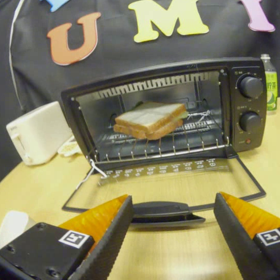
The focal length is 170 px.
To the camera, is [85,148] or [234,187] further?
[85,148]

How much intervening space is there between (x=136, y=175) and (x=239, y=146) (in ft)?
0.61

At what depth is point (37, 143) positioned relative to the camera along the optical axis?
1.336 feet

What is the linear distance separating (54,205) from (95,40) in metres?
0.77

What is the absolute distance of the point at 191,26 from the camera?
56.2 centimetres

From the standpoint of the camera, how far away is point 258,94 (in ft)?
0.61

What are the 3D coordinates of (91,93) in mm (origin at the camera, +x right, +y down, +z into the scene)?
(-80, -82, 251)

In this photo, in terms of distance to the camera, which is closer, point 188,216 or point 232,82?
point 188,216

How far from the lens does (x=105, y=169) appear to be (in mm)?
316

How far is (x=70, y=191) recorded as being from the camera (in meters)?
0.29

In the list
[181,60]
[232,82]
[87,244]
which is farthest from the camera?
[181,60]

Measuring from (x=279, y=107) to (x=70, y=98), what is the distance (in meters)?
0.58

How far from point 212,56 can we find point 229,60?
1.740 feet

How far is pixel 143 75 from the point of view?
22.0 centimetres

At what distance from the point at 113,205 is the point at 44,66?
904 millimetres

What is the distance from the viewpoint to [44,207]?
25.0cm

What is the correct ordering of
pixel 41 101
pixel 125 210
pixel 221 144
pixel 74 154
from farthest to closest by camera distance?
pixel 41 101 > pixel 74 154 > pixel 221 144 > pixel 125 210

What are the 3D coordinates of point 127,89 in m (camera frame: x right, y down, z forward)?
(-0.021, -0.085, 0.243)

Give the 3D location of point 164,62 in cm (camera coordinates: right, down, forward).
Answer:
(9.0, -37.7, 63.8)

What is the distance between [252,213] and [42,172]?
0.45m

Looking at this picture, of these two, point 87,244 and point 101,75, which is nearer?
point 87,244

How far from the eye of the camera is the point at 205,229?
15.4 cm

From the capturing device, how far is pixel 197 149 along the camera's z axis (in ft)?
0.88
